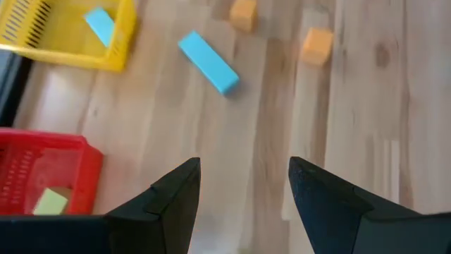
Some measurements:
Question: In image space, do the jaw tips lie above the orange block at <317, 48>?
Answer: no

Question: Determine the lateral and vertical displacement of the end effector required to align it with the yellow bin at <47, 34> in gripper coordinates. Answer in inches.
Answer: 10.5 in to the left, 2.9 in up

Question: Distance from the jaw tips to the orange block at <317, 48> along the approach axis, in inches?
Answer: 7.6 in

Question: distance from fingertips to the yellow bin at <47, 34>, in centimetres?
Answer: 37.2 cm

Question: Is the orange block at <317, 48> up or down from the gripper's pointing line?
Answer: up

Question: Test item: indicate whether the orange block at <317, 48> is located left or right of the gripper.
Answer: right

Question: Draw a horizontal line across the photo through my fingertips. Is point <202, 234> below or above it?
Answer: below

